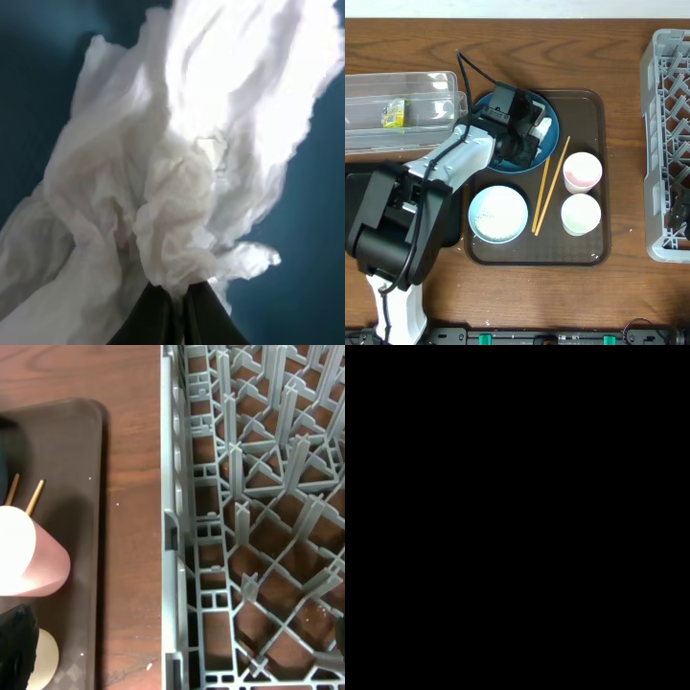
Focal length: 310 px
what's the side-to-side gap from the fingers to the pink cup at 5,552
(in centimetres) Return JSON. Count left as positive.
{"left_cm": 14.7}
Robot, how far forward along the gripper's pointing direction is the pink cup at 5,552 from your fingertips (centimetres)? Return JSON.
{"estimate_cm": 14.6}
